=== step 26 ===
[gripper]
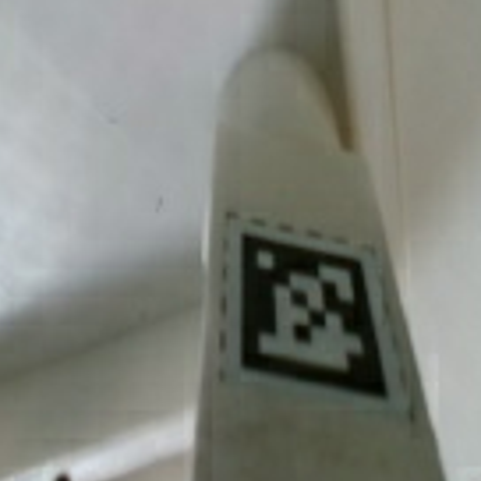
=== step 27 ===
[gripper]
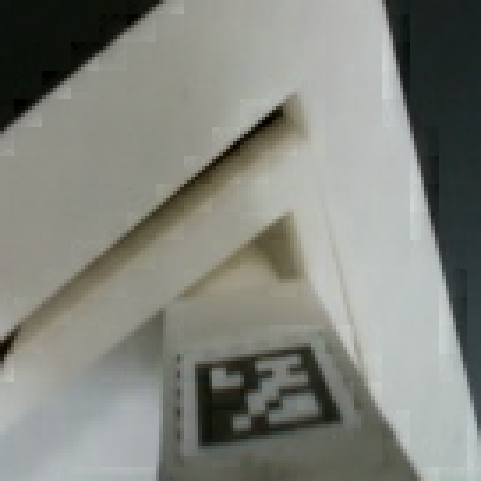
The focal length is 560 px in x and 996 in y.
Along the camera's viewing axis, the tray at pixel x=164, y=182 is 4.3 inches out.
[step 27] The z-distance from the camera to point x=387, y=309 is 4.7 inches.
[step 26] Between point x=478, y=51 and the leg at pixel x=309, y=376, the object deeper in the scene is point x=478, y=51.
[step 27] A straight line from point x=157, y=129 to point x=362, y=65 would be 1.6 inches long.
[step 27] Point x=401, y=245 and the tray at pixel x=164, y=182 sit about 2.0 inches from each other.
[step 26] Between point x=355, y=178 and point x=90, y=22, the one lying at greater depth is point x=90, y=22.
